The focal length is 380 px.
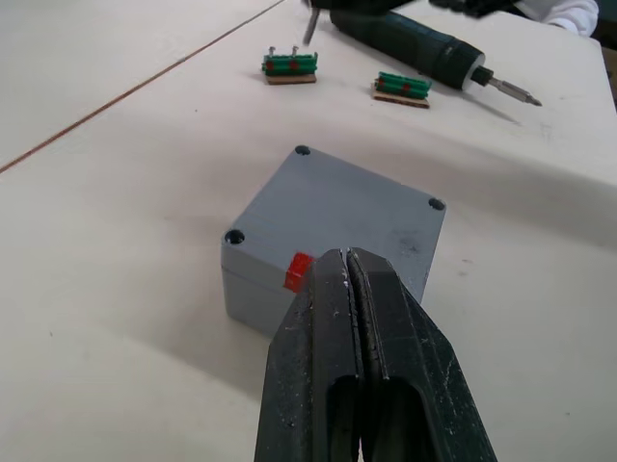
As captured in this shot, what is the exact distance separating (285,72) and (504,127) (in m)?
0.201

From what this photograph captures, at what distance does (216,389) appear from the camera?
0.156 metres

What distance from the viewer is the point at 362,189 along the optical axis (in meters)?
0.170

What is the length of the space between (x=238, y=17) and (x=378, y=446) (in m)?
0.425

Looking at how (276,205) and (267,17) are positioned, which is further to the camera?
(267,17)

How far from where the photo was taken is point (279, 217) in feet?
0.496

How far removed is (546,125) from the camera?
35.5 cm

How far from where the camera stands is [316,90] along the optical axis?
1.064 feet

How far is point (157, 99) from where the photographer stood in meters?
0.279

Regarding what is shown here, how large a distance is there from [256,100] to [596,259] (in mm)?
267

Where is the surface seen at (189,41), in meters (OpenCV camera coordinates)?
(-0.108, -0.171, 0.343)

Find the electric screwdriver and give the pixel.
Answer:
[405,43]

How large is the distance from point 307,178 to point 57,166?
0.157 m

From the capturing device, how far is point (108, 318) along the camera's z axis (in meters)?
0.168

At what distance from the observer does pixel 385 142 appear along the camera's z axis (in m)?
0.291

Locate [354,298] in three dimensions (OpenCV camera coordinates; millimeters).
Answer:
(9, 14, 76)

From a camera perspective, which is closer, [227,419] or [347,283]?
[347,283]

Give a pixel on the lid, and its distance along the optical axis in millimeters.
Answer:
(337, 199), 163 millimeters

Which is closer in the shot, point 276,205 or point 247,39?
point 276,205
